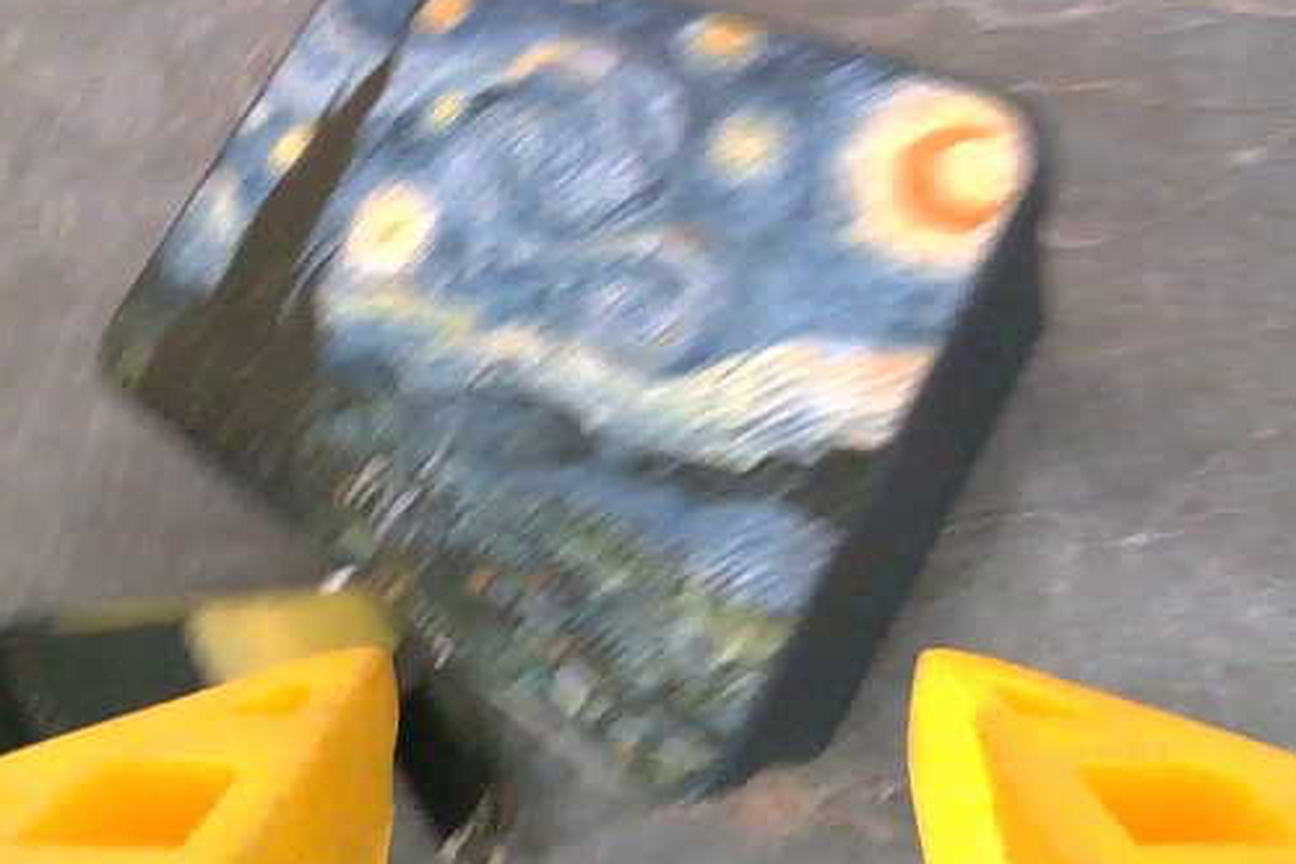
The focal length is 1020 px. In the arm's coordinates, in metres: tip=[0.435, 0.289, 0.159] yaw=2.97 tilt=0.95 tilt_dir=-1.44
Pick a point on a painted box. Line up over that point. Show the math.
Painted box: pixel (618, 352)
Where the gripper would land: (911, 746)
Error right in the picture ≈ -0.031 m
Error up in the picture ≈ 0.063 m
Picture right, in the arm's axes = (cos(yaw), sin(yaw)) = (cos(2.97), sin(2.97)) = (-0.985, 0.171)
Picture up, in the arm's axes = (-sin(yaw), cos(yaw)) = (-0.171, -0.985)
Move = error right × picture right + error up × picture up = -0.031 × (-0.985, 0.171) + 0.063 × (-0.171, -0.985) = (0.020, -0.067) m
Goal = tip + move = (0.435, 0.289) + (0.020, -0.067) = (0.455, 0.222) m
Length of the move = √(0.020² + (-0.067)²) = 0.070 m
Lined up to begin with (within 0.02 m)? 0.070 ≥ 0.02, so no
